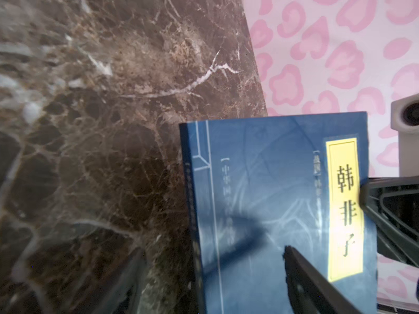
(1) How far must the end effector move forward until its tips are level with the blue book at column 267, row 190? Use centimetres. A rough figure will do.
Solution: 2
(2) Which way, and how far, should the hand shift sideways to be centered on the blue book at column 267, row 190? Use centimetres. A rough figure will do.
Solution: right by 3
